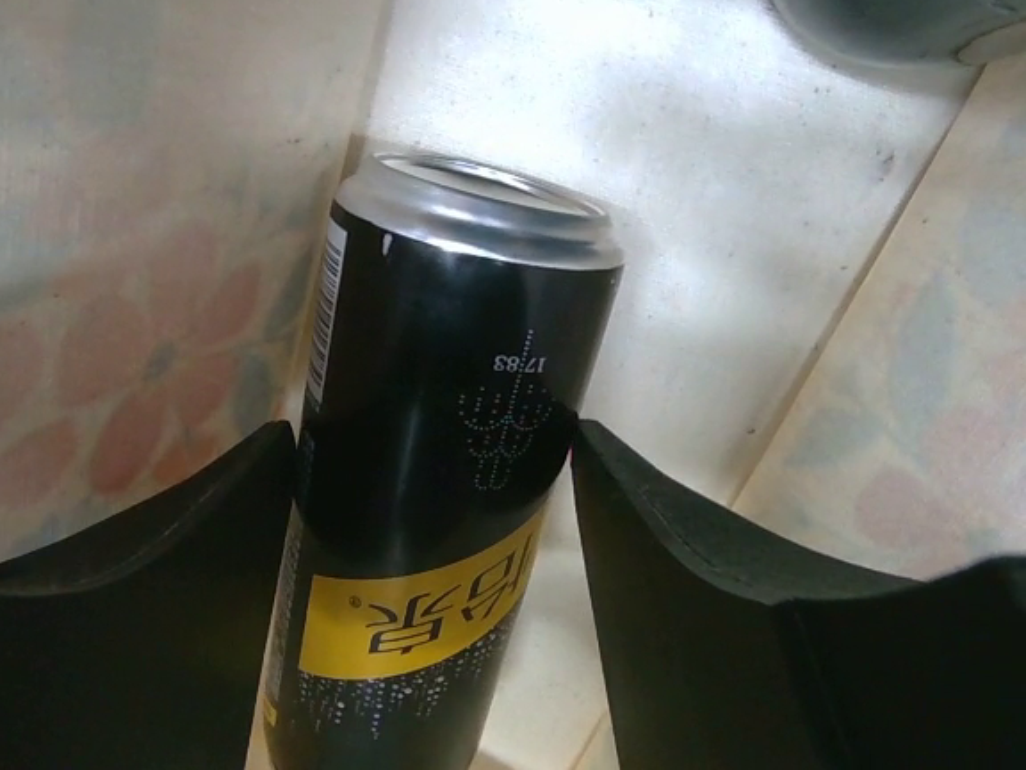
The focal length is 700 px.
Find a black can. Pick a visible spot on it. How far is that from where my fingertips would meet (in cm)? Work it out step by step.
Where the fingertips would meet: at (432, 438), depth ≈ 14.9 cm
Black can: at (469, 275), depth ≈ 10.9 cm
Forward = object depth - fingertip depth = 10.9 - 14.9 = -4.0 cm
Right of the fingertips ≈ 0.7 cm
Down from the fingertips ≈ -3.1 cm
Distance = sqrt(forward^2 + right^2 + down^2) = sqrt((-4.0)^2 + 0.7^2 + (-3.1)^2) = 5.1 cm
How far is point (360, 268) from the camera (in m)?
0.11
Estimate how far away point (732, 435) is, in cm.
17.3
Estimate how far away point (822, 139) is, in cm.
14.9
